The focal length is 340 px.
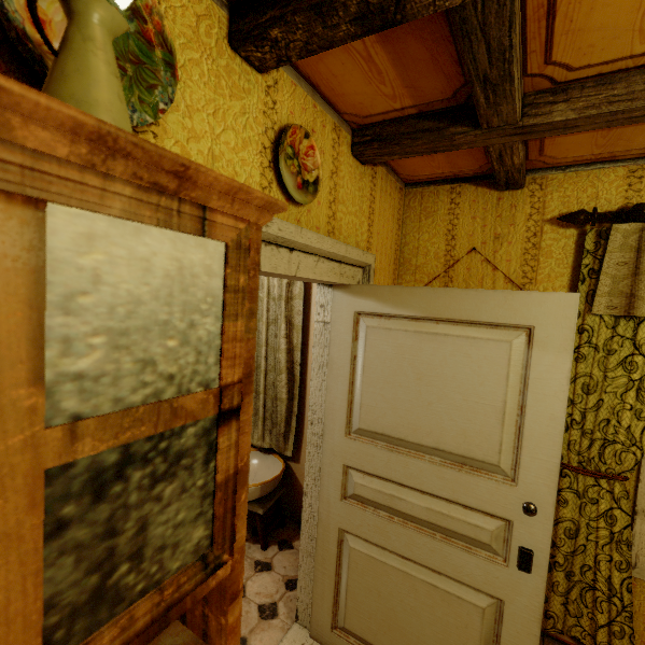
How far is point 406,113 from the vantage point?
5.28 feet

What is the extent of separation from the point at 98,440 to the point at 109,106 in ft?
1.62

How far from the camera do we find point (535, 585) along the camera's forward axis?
56.3 inches

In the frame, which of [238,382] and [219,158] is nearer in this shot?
[238,382]

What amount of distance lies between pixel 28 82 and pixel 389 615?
8.03 ft

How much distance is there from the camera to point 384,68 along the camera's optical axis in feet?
4.30

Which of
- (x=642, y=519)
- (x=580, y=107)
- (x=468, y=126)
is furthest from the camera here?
(x=642, y=519)

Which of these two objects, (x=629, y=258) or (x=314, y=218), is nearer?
(x=314, y=218)

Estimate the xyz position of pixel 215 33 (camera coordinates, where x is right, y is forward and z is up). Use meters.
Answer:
(-0.32, 1.04, 0.87)

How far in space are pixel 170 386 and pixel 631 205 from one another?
98.4 inches

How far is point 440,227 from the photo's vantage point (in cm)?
242

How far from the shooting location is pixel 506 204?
2205mm

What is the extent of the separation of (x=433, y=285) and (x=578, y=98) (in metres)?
1.31

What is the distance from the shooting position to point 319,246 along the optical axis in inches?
58.7

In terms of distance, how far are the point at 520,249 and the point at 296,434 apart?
231cm

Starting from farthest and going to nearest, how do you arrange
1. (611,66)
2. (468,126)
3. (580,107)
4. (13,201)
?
1. (468,126)
2. (580,107)
3. (611,66)
4. (13,201)

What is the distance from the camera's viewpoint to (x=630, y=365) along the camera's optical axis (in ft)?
5.93

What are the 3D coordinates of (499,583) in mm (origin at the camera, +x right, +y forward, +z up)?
(780, 1502, -1148)

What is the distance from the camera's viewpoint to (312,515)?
2049 millimetres

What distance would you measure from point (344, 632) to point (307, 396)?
62.2 inches

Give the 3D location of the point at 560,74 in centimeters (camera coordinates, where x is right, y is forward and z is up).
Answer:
(89, 127, 92)

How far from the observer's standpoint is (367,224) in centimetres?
206

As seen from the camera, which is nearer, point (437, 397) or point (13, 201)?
point (13, 201)
